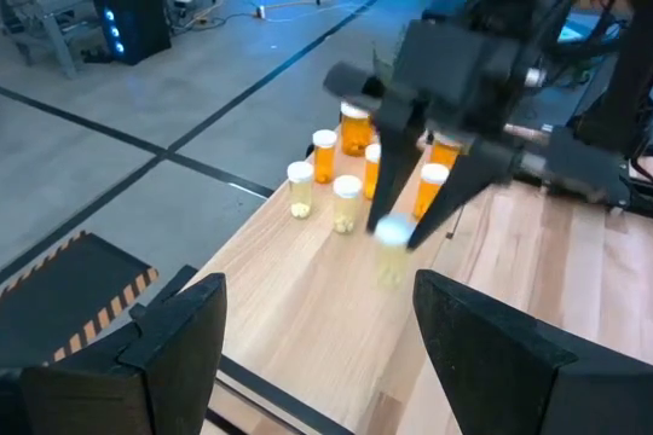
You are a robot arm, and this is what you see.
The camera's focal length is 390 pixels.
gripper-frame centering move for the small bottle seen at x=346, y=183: 50 mm right and 41 mm down
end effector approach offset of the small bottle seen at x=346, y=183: 279 mm
